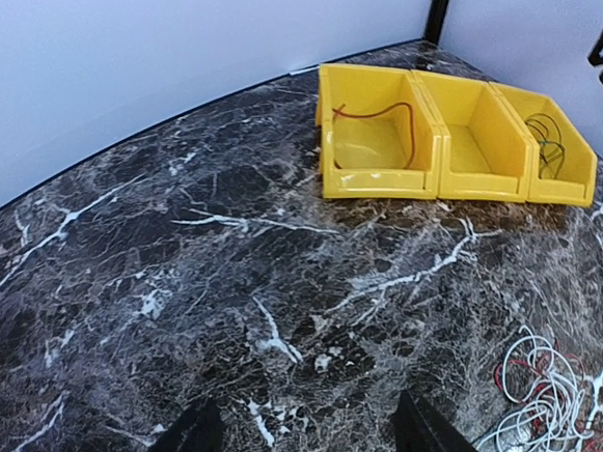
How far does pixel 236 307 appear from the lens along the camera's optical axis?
0.301m

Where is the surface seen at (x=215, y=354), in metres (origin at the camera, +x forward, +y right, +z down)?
(0.275, -0.071, 0.105)

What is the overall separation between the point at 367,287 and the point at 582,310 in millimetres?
254

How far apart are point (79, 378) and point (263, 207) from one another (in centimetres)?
24.7

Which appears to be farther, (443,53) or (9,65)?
(443,53)

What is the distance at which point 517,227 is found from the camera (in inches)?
14.50

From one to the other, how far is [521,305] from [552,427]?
12.8 centimetres

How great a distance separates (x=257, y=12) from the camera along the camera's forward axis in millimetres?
457

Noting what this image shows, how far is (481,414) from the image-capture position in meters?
0.245

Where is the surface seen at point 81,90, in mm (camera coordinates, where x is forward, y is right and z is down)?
(370, -279, -172)

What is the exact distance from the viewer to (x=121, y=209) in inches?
14.23

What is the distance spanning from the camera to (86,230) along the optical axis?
0.343 m

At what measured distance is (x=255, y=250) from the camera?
13.30 inches

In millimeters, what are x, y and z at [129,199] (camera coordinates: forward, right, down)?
(370, -195, -30)

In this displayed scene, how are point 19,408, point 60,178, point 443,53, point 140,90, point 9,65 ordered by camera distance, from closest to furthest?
point 19,408
point 9,65
point 60,178
point 140,90
point 443,53

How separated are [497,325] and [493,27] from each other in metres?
0.641

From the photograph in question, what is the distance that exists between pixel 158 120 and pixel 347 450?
1.553ft

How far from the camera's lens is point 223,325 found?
0.291 metres

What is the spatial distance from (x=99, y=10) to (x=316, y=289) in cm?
39.7

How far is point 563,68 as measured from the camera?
51.9 cm

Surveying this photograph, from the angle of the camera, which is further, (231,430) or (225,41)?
(225,41)

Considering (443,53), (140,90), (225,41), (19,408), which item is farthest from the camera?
(443,53)

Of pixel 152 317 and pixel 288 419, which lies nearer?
pixel 288 419
